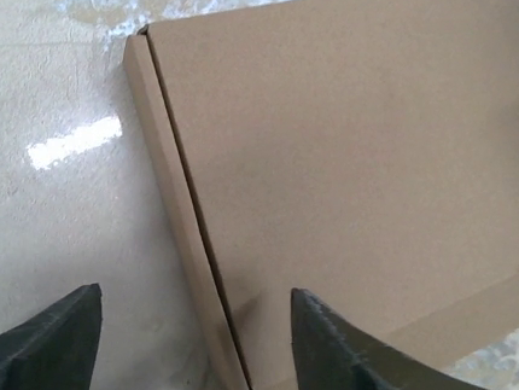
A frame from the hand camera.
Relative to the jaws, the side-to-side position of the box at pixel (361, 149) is 6 centimeters to the right.
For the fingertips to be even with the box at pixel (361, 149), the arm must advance 6 centimeters.
